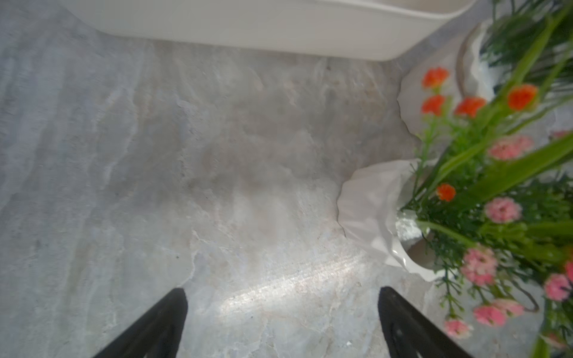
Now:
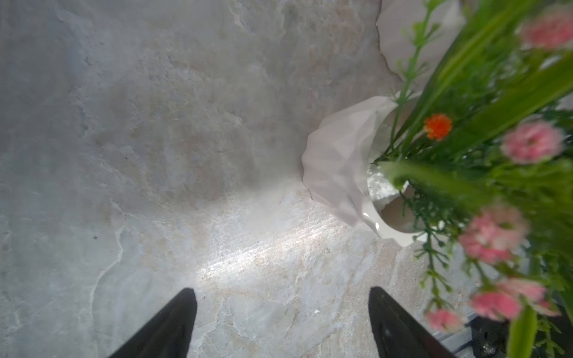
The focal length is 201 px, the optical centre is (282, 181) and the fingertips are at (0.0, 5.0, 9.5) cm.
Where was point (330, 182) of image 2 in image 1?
[363, 223]
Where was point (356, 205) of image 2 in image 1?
[387, 243]
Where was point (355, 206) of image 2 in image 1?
[386, 245]
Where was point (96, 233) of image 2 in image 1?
[178, 253]
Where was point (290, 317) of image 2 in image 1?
[324, 346]
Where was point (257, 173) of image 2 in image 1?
[301, 212]
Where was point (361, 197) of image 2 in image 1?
[391, 238]
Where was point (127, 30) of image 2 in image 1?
[218, 110]
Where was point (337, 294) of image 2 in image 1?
[368, 328]
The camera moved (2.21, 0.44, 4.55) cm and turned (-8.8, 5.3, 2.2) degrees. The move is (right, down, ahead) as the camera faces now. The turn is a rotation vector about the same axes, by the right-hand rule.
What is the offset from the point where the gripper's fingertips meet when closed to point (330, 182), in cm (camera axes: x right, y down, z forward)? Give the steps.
In image 1: (363, 223)
Lens distortion: small
With the camera's turn undone = (363, 223) rotated by (8.8, -5.3, -2.2) degrees = (342, 188)
Shift in x = 342 - 330 = 12 px
Pixels from centre = 342 - 282 = 60 px
Depth = (focal length * move right - pixels from centre * move ahead) / shift = (201 * 2.21 - 60 * 4.55) / 12 = (444.21 - 273) / 12 = 171.21 / 12 = 14.3 cm
Right of the camera = (x - centre x) * depth / focal length = (330 - 282) * 14.3 / 201 = 3.4 cm
Down from the camera = (y - centre y) * depth / focal length = (182 - 181) * 14.3 / 201 = 0.1 cm
From the fingertips = (right, down, depth) - fingertips = (3.4, 0.1, 14.3) - (0.0, 5.0, 9.5) = (3.4, -4.9, 4.8) cm
Between the fingers? no
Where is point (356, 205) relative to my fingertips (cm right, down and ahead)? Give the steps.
In image 1: (387, 243)
Lens distortion: small
With the camera's turn undone = (387, 243) rotated by (8.8, -5.3, -2.2) degrees = (363, 205)
Shift in x = 363 - 356 = 7 px, too small to triangulate
Depth by eye: about 11.6 cm
Right of the camera = (x - centre x) * depth / focal length = (356 - 282) * 11.6 / 201 = 4.3 cm
Down from the camera = (y - centre y) * depth / focal length = (205 - 181) * 11.6 / 201 = 1.4 cm
From the fingertips = (right, down, depth) - fingertips = (4.3, 1.4, 11.6) - (0.0, 5.0, 9.5) = (4.3, -3.6, 2.1) cm
Between the fingers? no
